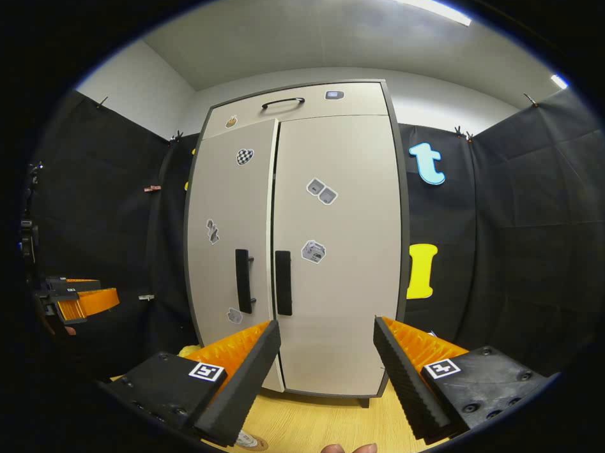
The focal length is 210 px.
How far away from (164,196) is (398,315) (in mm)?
1005

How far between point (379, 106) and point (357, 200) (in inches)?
10.84

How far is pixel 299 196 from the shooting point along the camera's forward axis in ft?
1.23

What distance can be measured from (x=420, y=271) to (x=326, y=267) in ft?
2.52

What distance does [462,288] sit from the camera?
0.81 meters

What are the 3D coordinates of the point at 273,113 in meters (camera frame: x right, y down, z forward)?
(-0.081, -0.323, 0.440)

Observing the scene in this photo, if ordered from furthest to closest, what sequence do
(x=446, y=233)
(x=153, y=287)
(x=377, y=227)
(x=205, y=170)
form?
(x=446, y=233), (x=153, y=287), (x=205, y=170), (x=377, y=227)

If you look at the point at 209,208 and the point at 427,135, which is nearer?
the point at 209,208

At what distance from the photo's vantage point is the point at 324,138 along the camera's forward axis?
1.243ft

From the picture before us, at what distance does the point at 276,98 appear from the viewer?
17.51 inches

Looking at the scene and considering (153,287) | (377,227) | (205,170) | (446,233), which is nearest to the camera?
(377,227)

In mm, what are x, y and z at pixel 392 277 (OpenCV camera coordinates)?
(162, 105, 334)

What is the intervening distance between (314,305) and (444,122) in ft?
4.77

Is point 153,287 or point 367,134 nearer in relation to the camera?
point 367,134

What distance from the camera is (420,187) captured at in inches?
35.60

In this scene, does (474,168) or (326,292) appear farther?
(474,168)

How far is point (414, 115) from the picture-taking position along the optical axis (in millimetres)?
1014

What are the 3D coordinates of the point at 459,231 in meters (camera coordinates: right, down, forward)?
(0.814, 0.024, 0.837)

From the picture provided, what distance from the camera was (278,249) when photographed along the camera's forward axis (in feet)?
1.23

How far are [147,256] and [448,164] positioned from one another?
5.231ft

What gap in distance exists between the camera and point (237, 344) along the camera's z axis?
103 mm

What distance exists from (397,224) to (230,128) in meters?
0.48

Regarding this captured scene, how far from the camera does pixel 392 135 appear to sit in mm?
356
